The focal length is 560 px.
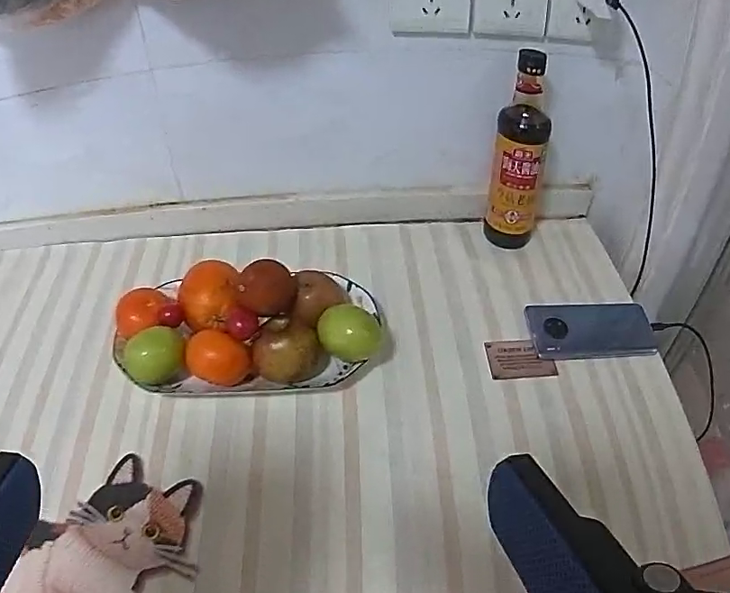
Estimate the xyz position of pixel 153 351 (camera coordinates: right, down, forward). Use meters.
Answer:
(-0.194, 0.051, 0.489)

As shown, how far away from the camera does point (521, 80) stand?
1.825 feet

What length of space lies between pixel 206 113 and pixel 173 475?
0.397 metres

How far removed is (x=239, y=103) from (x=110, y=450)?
39.8 cm

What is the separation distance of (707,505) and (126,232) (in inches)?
29.85

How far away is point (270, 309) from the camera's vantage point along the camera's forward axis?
0.513 m

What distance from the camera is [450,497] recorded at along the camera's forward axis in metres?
0.463

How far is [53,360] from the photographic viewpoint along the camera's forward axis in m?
0.549

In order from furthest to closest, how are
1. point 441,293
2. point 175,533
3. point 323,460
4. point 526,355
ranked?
point 441,293 > point 526,355 > point 323,460 > point 175,533

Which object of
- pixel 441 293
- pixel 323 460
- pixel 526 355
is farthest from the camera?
pixel 441 293

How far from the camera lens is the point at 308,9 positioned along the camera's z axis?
1.712 ft

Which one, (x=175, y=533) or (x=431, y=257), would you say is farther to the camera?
(x=431, y=257)

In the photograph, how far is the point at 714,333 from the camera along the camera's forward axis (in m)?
0.611

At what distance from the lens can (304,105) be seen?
605 mm

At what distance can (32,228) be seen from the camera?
66.5 cm

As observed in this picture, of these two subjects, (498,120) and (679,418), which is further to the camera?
(498,120)

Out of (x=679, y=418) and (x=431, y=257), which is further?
(x=431, y=257)

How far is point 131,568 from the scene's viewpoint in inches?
15.71

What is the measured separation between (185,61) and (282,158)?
16.7cm

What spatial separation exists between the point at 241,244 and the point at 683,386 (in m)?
0.630

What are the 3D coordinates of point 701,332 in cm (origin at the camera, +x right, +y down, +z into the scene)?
(44.7, 4.5, 63.7)

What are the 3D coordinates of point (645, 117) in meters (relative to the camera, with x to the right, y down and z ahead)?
(0.379, -0.229, 0.644)

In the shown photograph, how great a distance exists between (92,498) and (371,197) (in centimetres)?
47.5
